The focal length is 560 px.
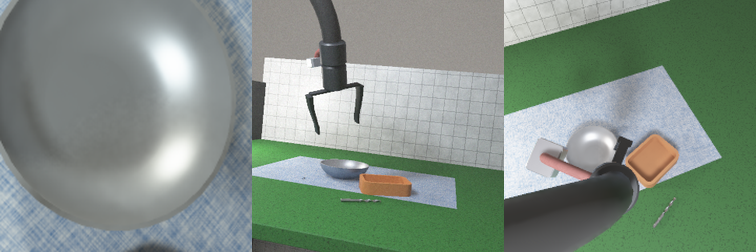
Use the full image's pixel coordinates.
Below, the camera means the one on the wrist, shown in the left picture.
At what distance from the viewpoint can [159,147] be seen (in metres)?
0.351

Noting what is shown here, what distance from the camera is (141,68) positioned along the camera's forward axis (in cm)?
35.8

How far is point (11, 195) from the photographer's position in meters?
0.315

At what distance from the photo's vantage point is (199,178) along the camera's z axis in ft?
1.085

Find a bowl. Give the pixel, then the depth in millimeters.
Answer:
(109, 93), 347 millimeters

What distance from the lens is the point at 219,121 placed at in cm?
34.4

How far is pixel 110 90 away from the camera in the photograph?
1.140ft

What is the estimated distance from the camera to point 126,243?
34.5 cm
